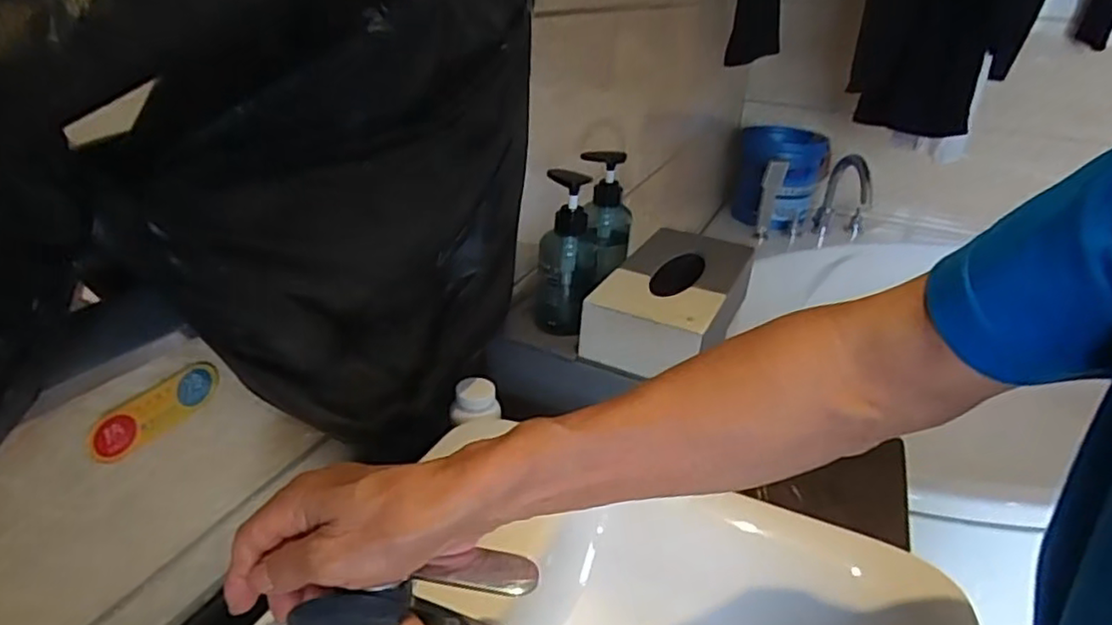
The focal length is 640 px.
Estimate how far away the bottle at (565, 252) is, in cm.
69.1
